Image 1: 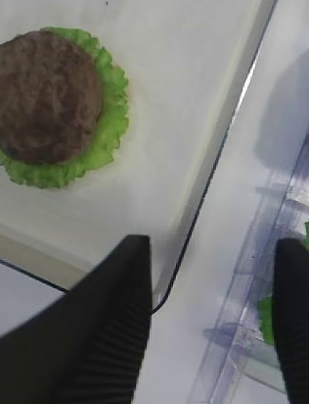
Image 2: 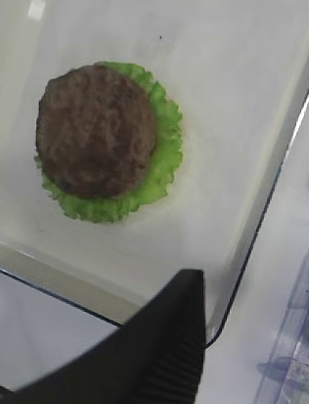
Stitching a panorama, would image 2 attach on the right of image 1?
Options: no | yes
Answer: no
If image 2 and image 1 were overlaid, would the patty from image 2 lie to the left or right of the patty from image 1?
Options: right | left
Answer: right
